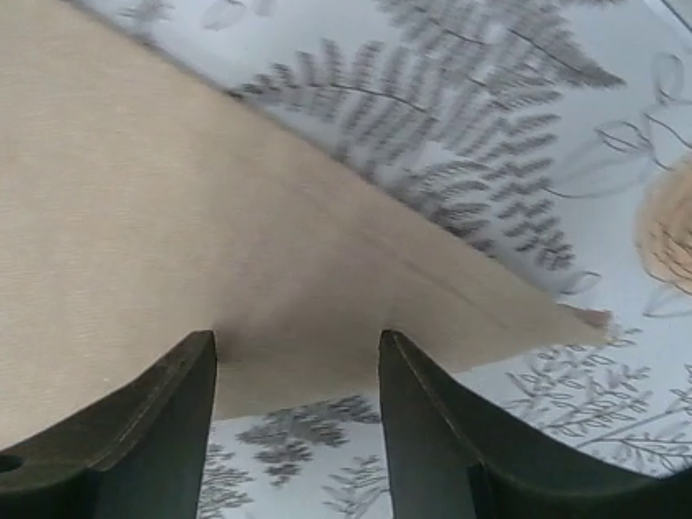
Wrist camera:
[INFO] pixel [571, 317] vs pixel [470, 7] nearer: Pixel [470, 7].
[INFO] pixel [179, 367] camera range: 11 cm.
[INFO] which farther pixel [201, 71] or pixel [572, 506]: Pixel [201, 71].
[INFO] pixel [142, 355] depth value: 17 cm.
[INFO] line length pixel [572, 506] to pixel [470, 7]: 12 cm.
